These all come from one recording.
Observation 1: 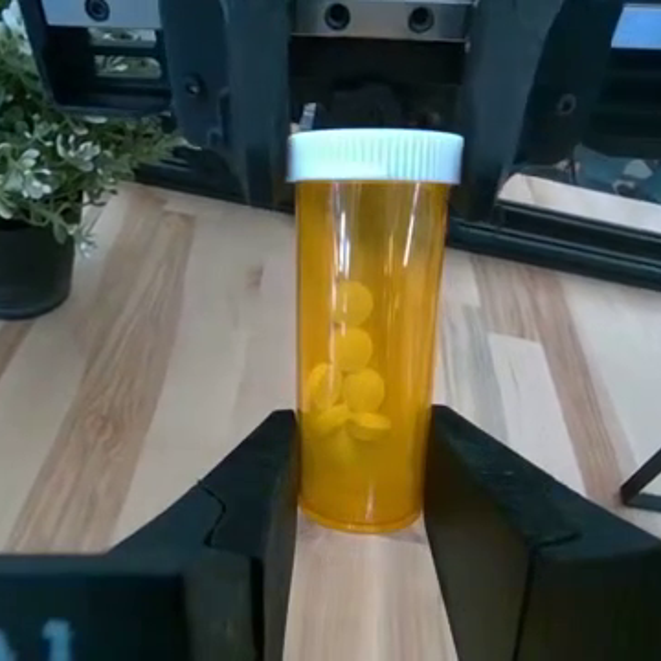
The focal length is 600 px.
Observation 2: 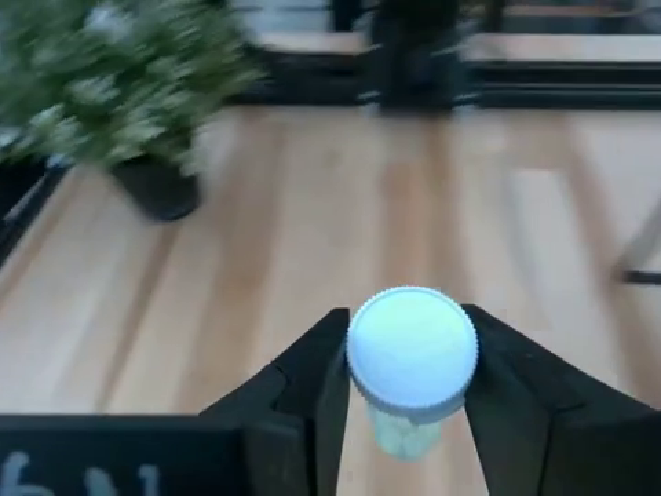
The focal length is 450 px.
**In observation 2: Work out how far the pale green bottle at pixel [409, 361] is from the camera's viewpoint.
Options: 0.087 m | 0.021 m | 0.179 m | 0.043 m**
0.087 m

